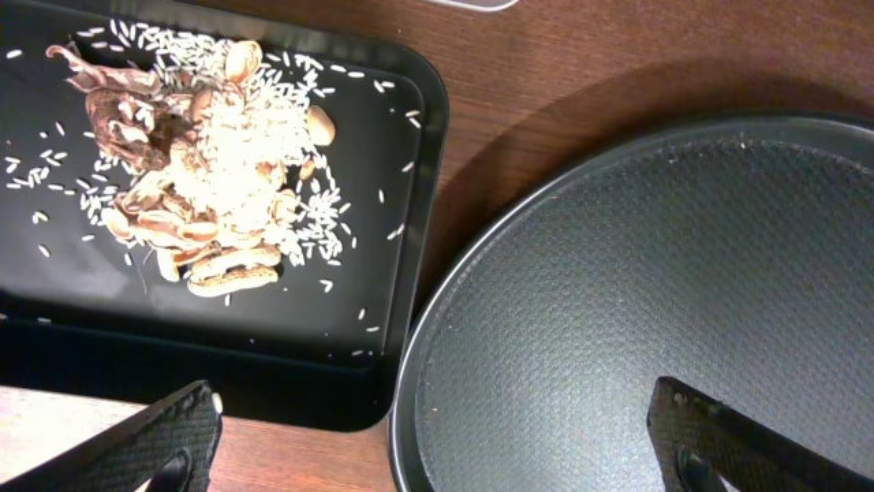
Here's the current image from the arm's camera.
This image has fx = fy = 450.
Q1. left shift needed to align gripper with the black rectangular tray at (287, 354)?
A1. Yes.

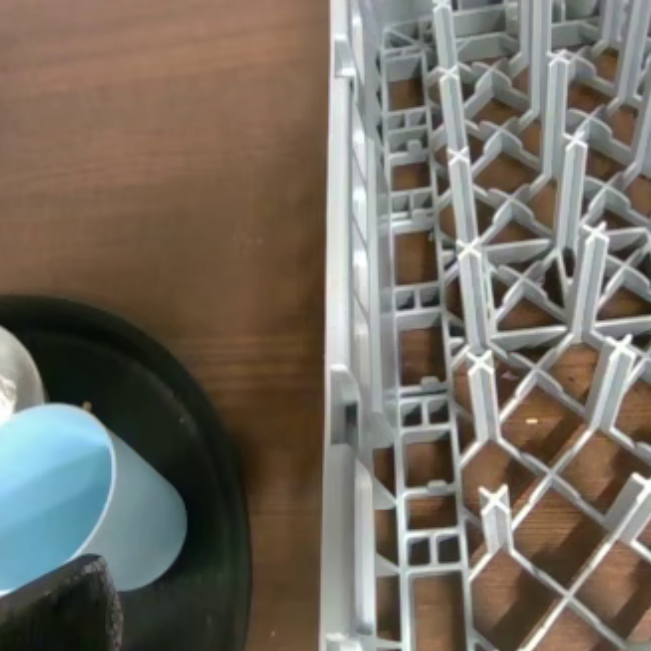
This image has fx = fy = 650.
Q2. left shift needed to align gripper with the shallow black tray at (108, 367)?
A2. Yes.

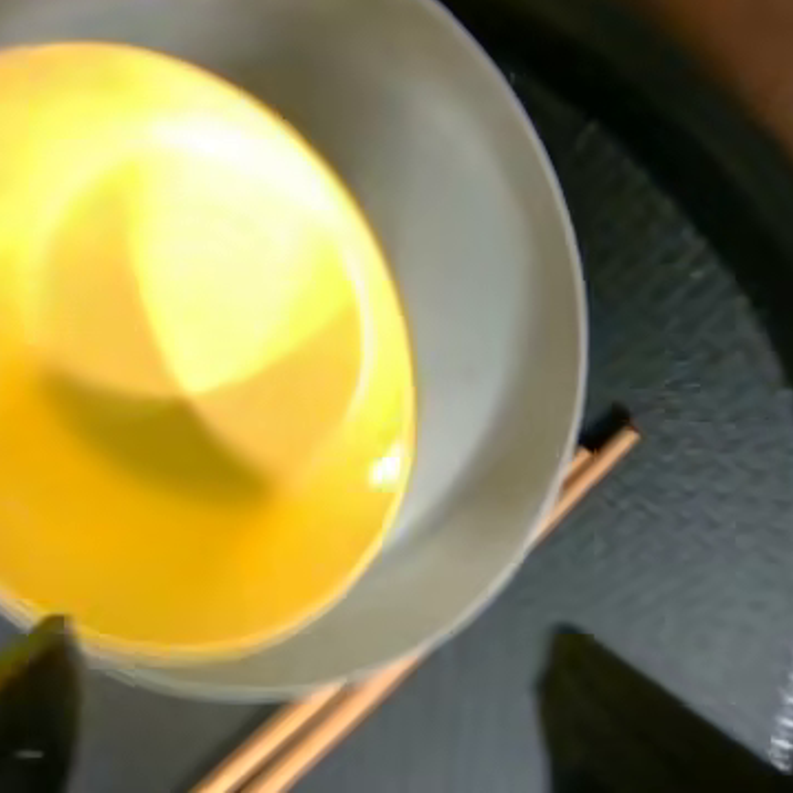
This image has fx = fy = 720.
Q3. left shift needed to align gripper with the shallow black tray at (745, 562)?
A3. No.

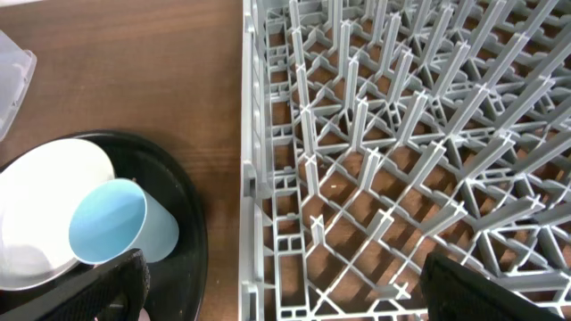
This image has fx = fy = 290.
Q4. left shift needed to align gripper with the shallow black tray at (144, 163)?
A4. Yes.

